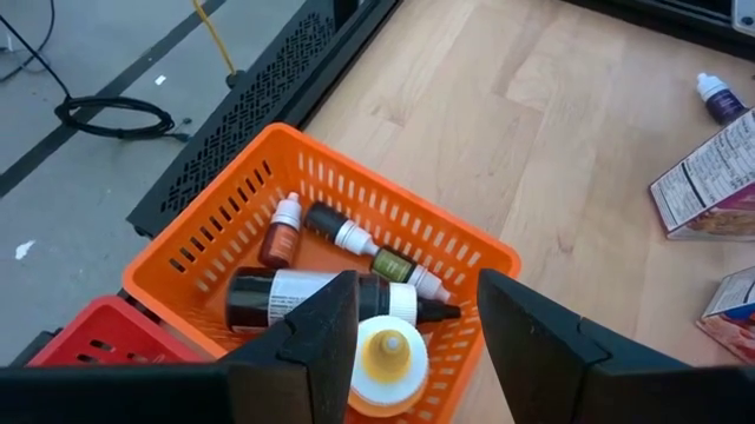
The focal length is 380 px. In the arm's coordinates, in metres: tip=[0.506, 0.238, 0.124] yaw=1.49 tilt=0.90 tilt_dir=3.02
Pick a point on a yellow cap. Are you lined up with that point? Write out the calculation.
Yellow cap: at (389, 356)
Where the gripper would land, going straight down: (388, 361)
Error right in the picture ≈ -0.007 m
Error up in the picture ≈ -0.017 m
Picture right, in the arm's axes = (cos(yaw), sin(yaw)) = (cos(1.49), sin(1.49)) = (0.081, 0.997)
Picture up, in the arm's axes = (-sin(yaw), cos(yaw)) = (-0.997, 0.081)
Move = error right × picture right + error up × picture up = -0.007 × (0.081, 0.997) + (-0.017) × (-0.997, 0.081) = (0.016, -0.008) m
Target = tip + move = (0.506, 0.238) + (0.016, -0.008) = (0.522, 0.230) m
Length of the move = √(0.016² + (-0.008)²) = 0.018 m
Lined up (within 0.02 m)? 0.018 < 0.02, so yes
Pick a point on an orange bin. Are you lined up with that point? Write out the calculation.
Orange bin: at (225, 237)
Where the gripper would land, going straight down: (388, 361)
Error right in the picture ≈ -0.091 m
Error up in the picture ≈ 0.059 m
Picture right, in the arm's axes = (cos(yaw), sin(yaw)) = (cos(1.49), sin(1.49)) = (0.081, 0.997)
Picture up, in the arm's axes = (-sin(yaw), cos(yaw)) = (-0.997, 0.081)
Move = error right × picture right + error up × picture up = -0.091 × (0.081, 0.997) + 0.059 × (-0.997, 0.081) = (-0.066, -0.086) m
Target = tip + move = (0.506, 0.238) + (-0.066, -0.086) = (0.440, 0.152) m
Length of the move = √((-0.066)² + (-0.086)²) = 0.108 m
Lined up (within 0.02 m)? 0.108 ≥ 0.02, so no
